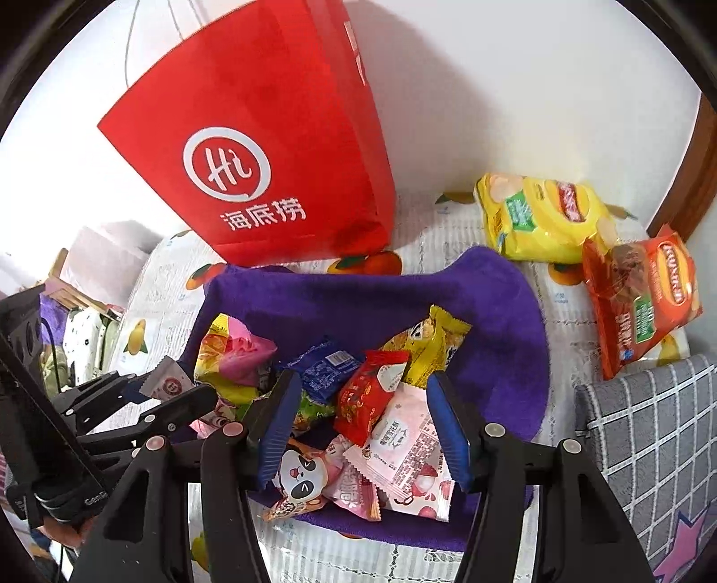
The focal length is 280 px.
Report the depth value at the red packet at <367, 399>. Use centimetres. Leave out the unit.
17.8
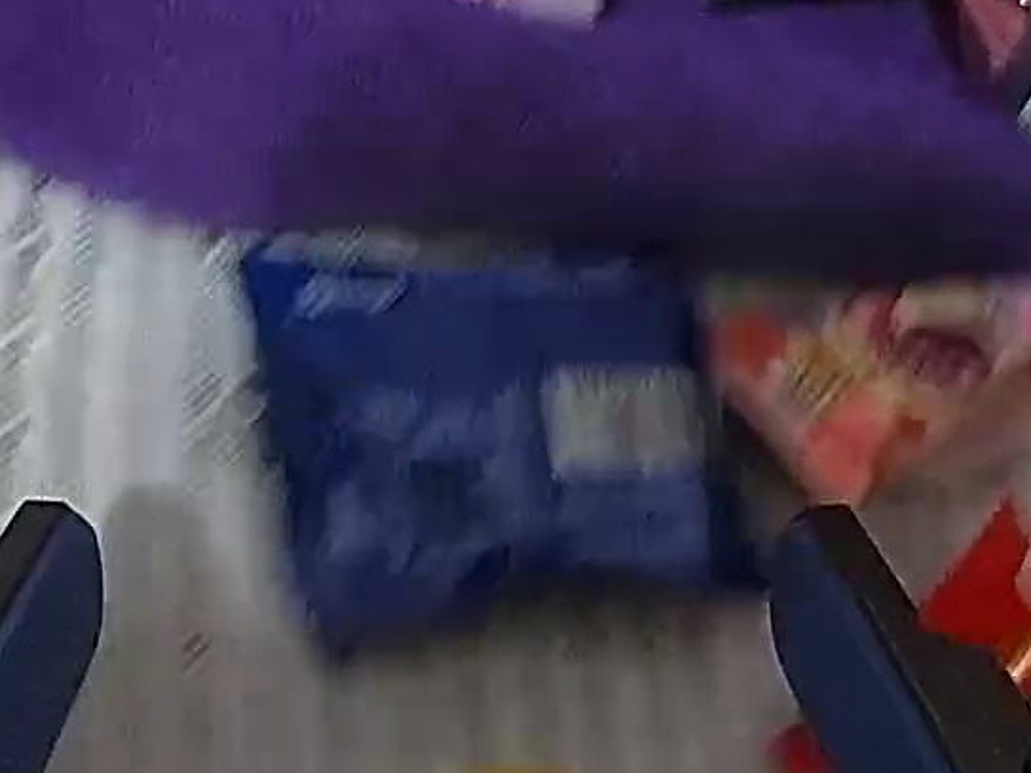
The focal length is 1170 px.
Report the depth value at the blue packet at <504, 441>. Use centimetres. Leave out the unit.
13.3
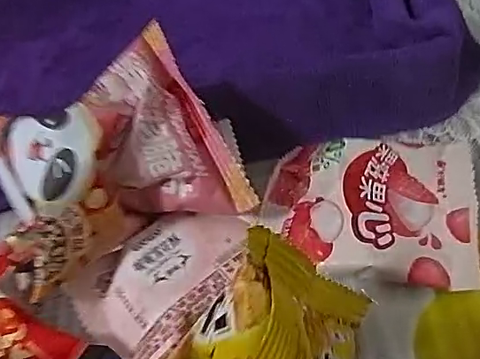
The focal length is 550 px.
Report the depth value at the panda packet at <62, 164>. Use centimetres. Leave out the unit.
15.0
